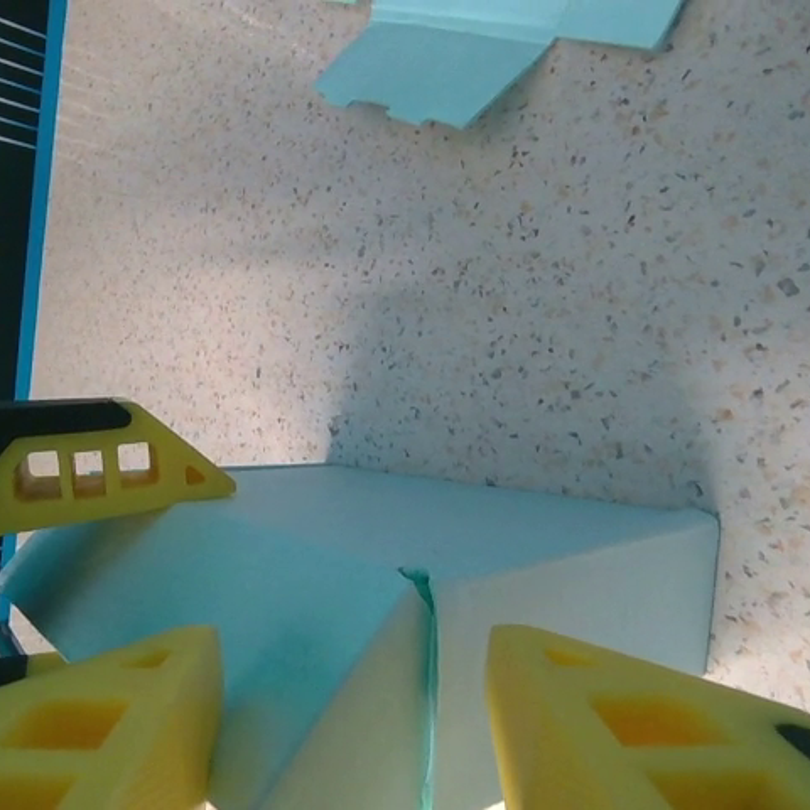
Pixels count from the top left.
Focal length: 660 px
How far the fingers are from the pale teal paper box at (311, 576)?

2.1 cm

